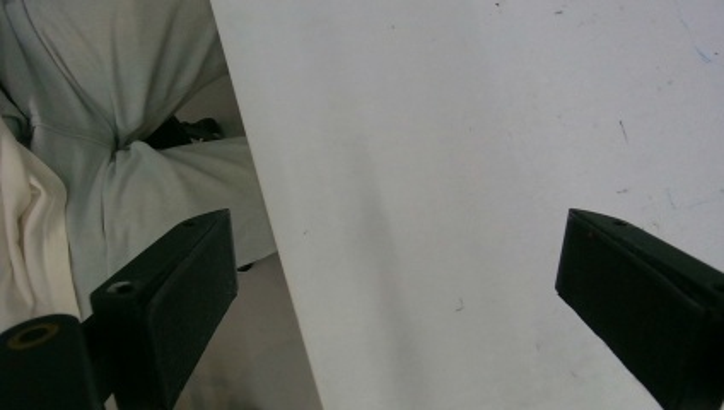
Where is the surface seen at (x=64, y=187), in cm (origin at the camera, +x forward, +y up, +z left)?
(34.4, 1.6, 27.8)

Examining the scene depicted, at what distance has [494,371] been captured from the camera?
22.8cm

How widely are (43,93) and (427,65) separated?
375 millimetres

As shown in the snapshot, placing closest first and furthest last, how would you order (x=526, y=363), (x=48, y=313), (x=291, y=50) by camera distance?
1. (x=526, y=363)
2. (x=291, y=50)
3. (x=48, y=313)

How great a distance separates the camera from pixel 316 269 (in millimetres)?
237

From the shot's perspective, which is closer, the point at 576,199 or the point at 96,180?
the point at 576,199

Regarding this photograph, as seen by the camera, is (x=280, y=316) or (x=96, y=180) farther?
(x=280, y=316)

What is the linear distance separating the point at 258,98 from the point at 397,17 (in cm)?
10.8

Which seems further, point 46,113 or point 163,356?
point 46,113

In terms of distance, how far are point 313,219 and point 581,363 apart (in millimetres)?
189

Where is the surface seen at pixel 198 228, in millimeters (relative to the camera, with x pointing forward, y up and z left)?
(85, -5, 37)

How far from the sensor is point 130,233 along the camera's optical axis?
0.35 meters

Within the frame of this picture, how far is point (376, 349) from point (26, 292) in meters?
0.32

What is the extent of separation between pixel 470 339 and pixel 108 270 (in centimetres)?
33.1

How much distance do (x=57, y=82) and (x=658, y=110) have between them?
524 millimetres

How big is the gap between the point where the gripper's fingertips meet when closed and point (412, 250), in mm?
128

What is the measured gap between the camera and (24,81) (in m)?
0.35

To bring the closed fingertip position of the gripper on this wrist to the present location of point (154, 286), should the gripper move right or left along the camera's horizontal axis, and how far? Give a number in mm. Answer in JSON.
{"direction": "left", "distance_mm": 45}

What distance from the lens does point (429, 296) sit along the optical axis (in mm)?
233

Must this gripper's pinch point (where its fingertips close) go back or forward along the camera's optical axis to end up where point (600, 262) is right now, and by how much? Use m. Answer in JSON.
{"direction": "back", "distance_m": 0.030}

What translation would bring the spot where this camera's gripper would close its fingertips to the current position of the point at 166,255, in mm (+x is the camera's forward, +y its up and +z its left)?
(-39, -4, 47)

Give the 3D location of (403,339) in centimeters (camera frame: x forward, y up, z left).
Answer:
(23.1, -8.4, -2.7)

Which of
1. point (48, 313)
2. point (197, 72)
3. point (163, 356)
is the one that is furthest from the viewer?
point (197, 72)

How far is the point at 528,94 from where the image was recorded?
243 millimetres

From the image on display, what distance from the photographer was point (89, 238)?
346 millimetres

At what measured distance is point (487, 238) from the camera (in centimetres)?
23.5

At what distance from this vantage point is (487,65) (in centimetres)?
24.6
